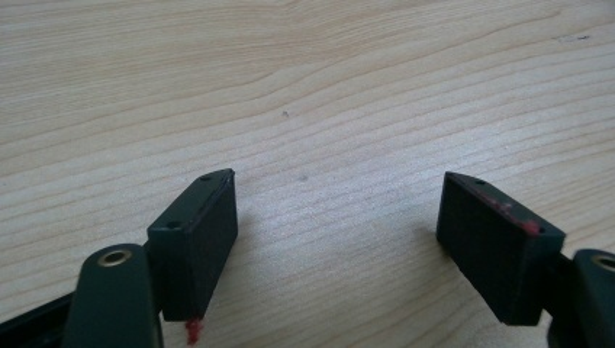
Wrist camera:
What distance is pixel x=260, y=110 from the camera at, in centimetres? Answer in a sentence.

Pixel x=260, y=110 lies at roughly 13.2 cm from the camera.

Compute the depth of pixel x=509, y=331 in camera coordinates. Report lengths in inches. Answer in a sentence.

Along the camera's viewing axis, pixel x=509, y=331 is 3.6 in out.

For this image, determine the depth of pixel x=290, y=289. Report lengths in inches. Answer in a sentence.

From where the picture was taken, pixel x=290, y=289 is about 3.8 in away.

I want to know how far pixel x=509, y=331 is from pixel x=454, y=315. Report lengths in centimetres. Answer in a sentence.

Going straight from pixel x=509, y=331 to pixel x=454, y=315 covers 1.5 cm.

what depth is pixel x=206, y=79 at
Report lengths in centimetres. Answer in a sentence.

Along the camera's viewing axis, pixel x=206, y=79 is 14.1 cm out.

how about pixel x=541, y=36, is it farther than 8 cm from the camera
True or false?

true

